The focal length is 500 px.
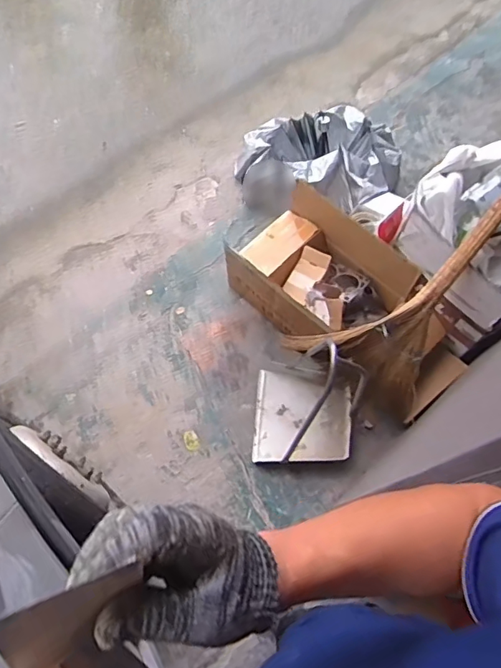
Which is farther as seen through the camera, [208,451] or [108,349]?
[108,349]

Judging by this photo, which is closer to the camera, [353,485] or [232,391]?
[353,485]

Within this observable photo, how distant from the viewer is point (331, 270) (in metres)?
1.935

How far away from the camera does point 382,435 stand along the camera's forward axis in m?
1.654

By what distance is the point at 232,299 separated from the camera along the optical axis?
1920 millimetres

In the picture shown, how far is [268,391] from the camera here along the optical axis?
171.1 centimetres

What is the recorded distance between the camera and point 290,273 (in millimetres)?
1802

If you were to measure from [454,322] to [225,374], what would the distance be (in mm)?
783

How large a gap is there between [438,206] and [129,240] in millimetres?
1204

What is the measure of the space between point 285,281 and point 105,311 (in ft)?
2.222

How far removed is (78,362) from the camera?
1.753 m

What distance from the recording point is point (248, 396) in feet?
5.623

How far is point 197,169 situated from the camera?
7.796 ft

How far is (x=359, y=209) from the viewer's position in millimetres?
2004

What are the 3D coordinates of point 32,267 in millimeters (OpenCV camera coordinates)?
(-873, -268, 1998)

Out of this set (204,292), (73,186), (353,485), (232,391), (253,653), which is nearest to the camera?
(253,653)

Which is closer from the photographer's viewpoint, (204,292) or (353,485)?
(353,485)

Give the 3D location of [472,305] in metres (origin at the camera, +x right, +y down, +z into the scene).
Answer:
(0.662, -0.085, 1.493)

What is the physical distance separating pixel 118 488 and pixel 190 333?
1.976ft

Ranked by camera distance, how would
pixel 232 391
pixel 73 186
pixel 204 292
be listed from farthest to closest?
1. pixel 73 186
2. pixel 204 292
3. pixel 232 391

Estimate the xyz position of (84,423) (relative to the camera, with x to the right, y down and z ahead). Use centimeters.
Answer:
(-54.4, 29.3, 163.6)

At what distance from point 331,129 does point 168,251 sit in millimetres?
860

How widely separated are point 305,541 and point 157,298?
1614mm
